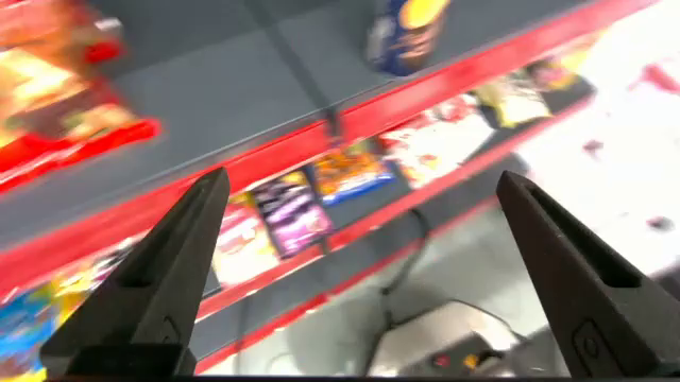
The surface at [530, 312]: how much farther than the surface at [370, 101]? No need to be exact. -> 90 cm
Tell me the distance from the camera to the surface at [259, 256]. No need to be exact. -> 70 cm
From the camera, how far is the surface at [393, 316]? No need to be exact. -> 122 cm
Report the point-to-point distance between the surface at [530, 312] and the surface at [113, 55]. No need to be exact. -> 143 cm
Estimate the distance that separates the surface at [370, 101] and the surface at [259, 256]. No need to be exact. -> 44 cm
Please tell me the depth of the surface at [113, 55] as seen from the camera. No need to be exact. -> 38 cm
